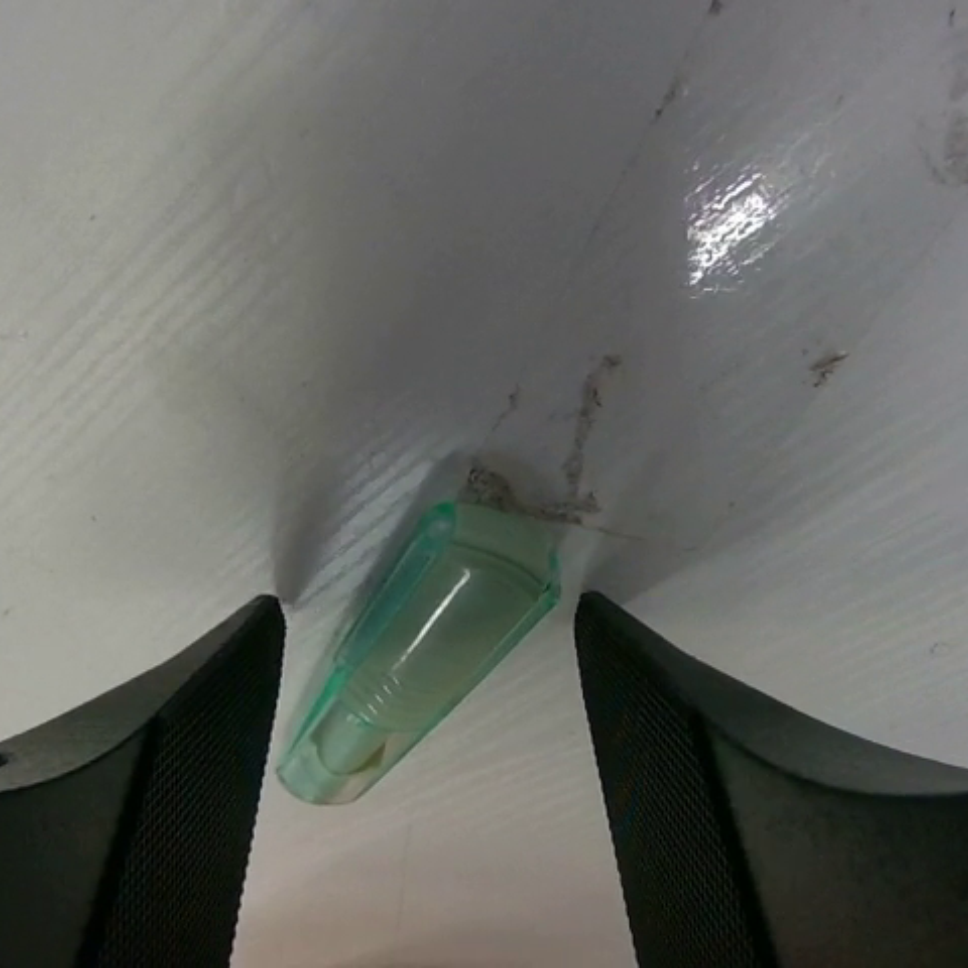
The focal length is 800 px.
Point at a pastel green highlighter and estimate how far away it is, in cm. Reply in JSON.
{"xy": [442, 608], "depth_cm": 13.7}
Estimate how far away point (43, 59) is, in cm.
10.2
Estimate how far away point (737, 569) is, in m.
0.144
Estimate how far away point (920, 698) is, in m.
0.160
